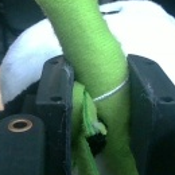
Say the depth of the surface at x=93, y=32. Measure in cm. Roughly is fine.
Approximately 9 centimeters.
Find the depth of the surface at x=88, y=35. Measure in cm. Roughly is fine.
Approximately 9 centimeters.
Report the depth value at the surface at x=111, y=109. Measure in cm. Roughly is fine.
Approximately 9 centimeters.
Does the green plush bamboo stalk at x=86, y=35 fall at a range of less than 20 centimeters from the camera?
Yes.
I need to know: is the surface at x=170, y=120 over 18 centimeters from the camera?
No.
